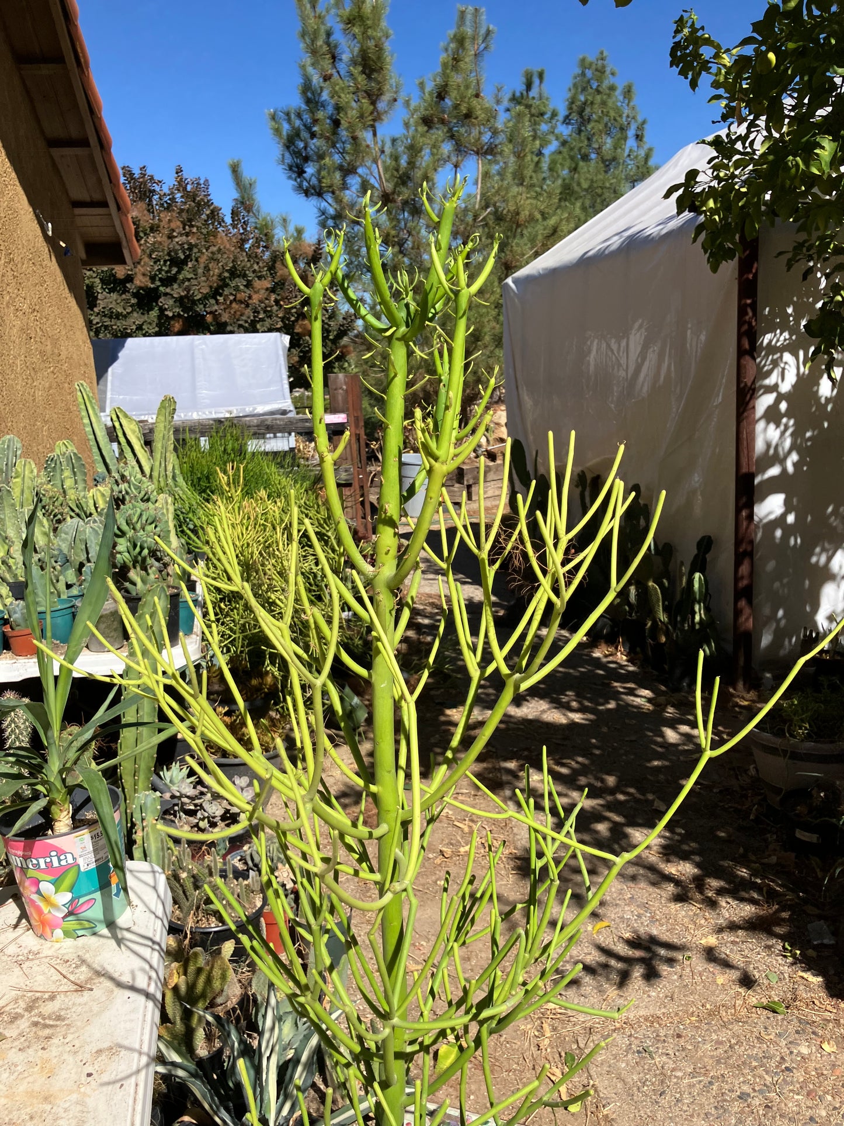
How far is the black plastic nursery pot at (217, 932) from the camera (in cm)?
270.9
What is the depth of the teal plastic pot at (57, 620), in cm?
331.2
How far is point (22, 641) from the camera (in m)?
3.222
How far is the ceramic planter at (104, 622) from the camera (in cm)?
336.3
